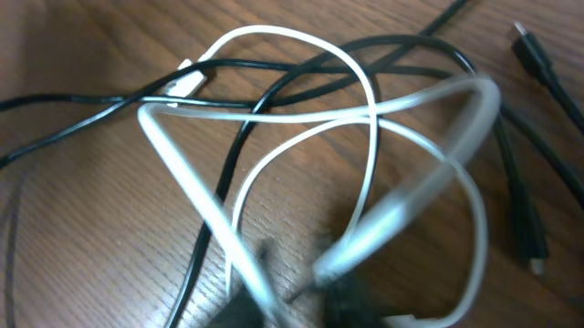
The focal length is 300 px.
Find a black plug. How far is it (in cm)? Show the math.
Position in the image: (527, 226)
Edges: (519, 182), (537, 274)
Apparent span = √((537 - 519)² + (274 - 182)²) = 94 px
Actual span ≈ 3.8 cm
Depth = focal length · actual span / apparent span = 300 · 3.8 / 94 = 12.1 cm
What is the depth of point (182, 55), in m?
0.176
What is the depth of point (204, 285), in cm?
14.1
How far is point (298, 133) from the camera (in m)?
0.152
